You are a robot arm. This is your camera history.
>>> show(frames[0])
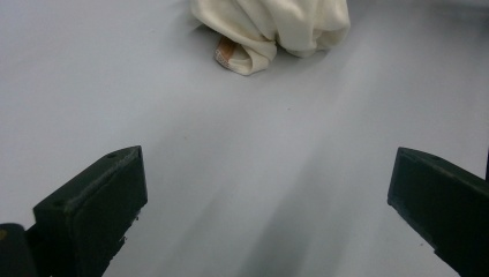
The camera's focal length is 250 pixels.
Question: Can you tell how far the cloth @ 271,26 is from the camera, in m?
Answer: ~0.161 m

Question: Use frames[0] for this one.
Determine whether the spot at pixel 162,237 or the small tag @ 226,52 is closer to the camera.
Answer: the spot at pixel 162,237

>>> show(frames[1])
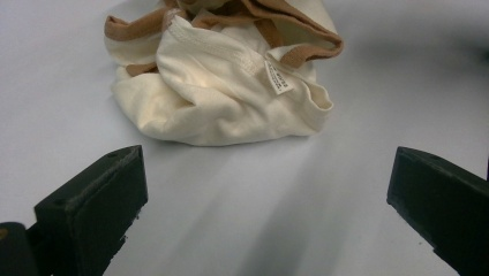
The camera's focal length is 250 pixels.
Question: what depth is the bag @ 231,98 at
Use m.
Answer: ~0.139 m

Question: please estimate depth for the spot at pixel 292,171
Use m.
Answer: ~0.155 m

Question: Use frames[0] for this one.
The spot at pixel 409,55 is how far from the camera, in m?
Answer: ~0.224 m

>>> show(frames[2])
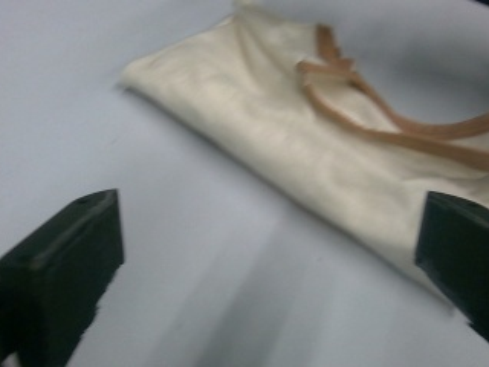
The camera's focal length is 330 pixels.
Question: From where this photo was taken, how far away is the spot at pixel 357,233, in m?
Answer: ~0.164 m

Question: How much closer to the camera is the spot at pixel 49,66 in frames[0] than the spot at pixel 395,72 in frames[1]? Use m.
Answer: 0.046 m

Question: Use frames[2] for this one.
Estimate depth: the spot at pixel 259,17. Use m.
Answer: ~0.251 m

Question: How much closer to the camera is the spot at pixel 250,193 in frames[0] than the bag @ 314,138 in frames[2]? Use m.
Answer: 0.029 m

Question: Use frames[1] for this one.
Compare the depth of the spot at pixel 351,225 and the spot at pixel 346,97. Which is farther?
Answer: the spot at pixel 346,97

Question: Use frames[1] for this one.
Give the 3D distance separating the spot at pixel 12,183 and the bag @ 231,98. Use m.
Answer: ~0.125 m

